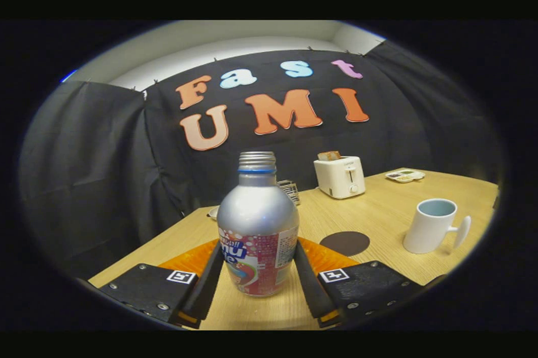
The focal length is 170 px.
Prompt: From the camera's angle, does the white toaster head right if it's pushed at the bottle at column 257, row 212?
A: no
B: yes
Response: A

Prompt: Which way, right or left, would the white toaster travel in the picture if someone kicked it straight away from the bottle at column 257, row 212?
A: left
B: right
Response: B

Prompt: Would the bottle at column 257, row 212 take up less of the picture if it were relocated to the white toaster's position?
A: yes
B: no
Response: A

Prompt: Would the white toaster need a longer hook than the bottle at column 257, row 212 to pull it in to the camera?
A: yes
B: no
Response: A

